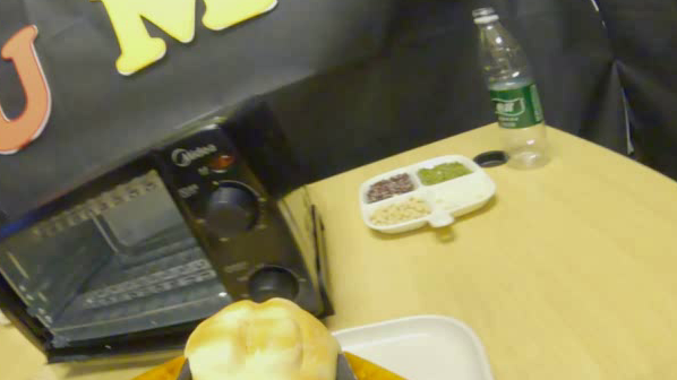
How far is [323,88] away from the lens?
652 mm

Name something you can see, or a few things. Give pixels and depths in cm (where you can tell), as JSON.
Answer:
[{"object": "round golden bun", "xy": [259, 374], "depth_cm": 11.1}, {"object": "wooden table", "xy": [605, 301]}, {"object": "white plate", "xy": [431, 357], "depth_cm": 22.8}, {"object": "clear water bottle", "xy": [510, 92]}, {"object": "black electric oven", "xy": [147, 250], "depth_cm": 46.2}]

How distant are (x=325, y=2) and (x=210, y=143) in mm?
538

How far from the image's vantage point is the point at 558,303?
0.233 metres

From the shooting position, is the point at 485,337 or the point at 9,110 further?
the point at 9,110

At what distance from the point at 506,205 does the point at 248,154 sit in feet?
0.977

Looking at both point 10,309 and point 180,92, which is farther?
point 180,92

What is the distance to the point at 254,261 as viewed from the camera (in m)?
0.262

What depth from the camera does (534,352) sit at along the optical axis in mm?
201

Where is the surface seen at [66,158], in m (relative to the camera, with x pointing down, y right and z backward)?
(-0.093, -0.592, -0.637)

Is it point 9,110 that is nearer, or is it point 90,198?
point 90,198

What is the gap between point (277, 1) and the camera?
1.965 feet

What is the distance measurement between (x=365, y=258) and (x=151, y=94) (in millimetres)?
551

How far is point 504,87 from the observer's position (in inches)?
15.21

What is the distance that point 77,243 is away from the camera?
392 millimetres

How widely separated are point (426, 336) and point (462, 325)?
30 mm

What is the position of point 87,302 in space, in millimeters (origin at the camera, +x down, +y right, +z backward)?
(155, -299, -343)

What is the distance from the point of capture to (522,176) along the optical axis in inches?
16.75
